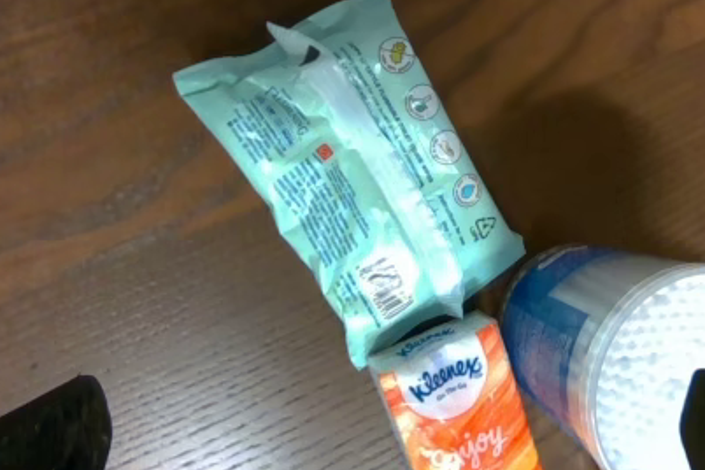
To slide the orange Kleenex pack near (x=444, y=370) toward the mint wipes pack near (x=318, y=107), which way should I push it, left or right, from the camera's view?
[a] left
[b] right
a
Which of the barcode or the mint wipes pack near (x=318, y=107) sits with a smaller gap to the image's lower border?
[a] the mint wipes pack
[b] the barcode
b
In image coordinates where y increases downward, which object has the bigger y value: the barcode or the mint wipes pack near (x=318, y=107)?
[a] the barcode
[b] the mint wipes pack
a
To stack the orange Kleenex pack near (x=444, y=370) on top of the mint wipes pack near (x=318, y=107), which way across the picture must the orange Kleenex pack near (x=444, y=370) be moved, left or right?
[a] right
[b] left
b
